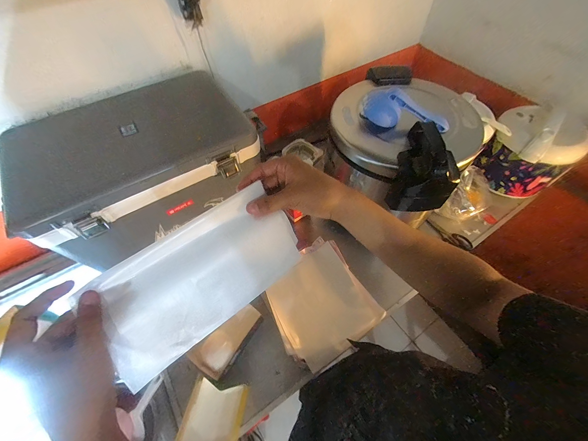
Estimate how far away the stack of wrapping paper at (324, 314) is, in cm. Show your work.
Edge pixels: (301, 252), (365, 334)
Real span ≈ 30.0 cm
Apparent span = √((365 - 301)² + (334 - 252)²) = 104 px
Focal length ≈ 250 px
Distance from the camera = focal length × real span / apparent span = 250 × 30.0 / 104 = 72.1 cm
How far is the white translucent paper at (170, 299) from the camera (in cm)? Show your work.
Edge pixels: (109, 351), (286, 216)
Real span ≈ 28.1 cm
Apparent span = √((286 - 109)² + (351 - 216)²) = 223 px
Distance from the camera = focal length × real span / apparent span = 250 × 28.1 / 223 = 31.5 cm
